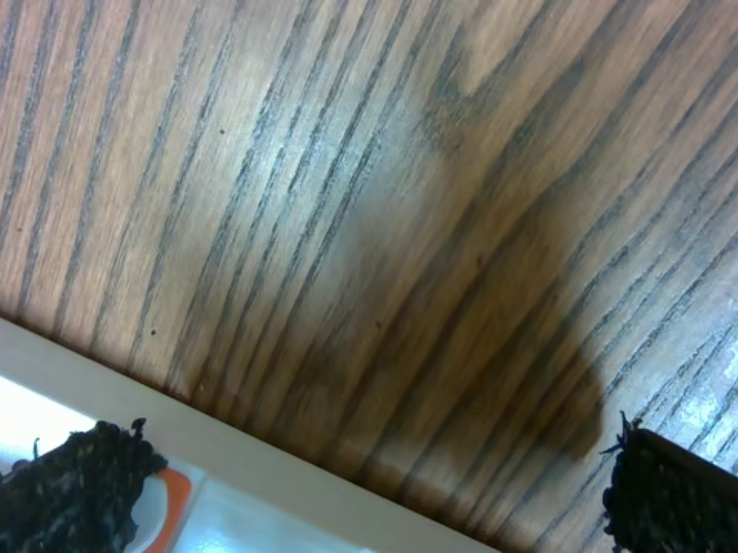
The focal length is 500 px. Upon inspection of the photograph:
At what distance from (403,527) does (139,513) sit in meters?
0.06

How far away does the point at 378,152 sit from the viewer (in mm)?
100

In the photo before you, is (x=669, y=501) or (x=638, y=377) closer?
(x=669, y=501)

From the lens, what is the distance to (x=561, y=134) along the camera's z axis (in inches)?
3.68

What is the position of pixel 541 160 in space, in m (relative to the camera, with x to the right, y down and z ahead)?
(0.033, -0.022, 0.095)

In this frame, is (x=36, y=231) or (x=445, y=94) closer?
(x=445, y=94)

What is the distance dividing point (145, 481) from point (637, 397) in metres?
0.10

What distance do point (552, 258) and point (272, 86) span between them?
0.07 metres

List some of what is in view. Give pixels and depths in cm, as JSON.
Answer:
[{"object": "white socket", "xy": [0, 401], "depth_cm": 10.4}]

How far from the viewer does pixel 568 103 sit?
0.09 meters

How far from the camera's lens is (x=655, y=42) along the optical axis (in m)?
0.09

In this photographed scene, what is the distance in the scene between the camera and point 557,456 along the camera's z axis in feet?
0.36

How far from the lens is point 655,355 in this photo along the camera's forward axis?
0.328ft

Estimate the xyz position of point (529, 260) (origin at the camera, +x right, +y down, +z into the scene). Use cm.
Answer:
(3.2, -0.3, 10.0)

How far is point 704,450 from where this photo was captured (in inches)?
4.06

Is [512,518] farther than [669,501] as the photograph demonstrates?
Yes

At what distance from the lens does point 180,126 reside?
0.10 metres
